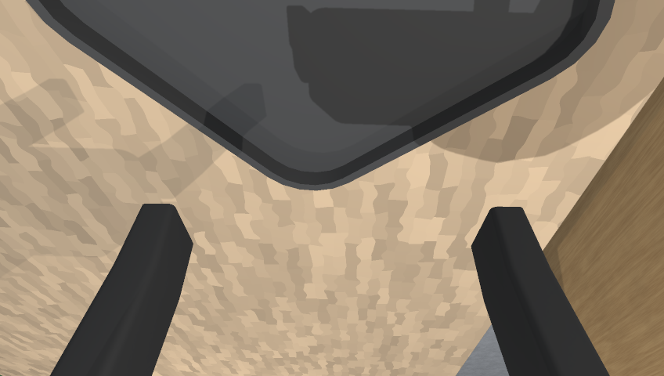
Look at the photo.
<question>Give the depth of pixel (561, 110) relative to the camera. I need it in cm.</question>
<answer>27.3</answer>
<question>Does pixel (404, 186) or the tray at (329, 69) sit farther from the camera?</question>
<answer>pixel (404, 186)</answer>
<question>What's the distance to pixel (200, 269) from the camera position, in cm?</question>
<answer>47.8</answer>
<question>What depth would a depth sensor at the camera report for pixel (218, 67), in cm?</question>
<answer>25.8</answer>
<question>Is it the case that pixel (429, 153) is closer to the camera than pixel (100, 200)?</question>
<answer>yes</answer>
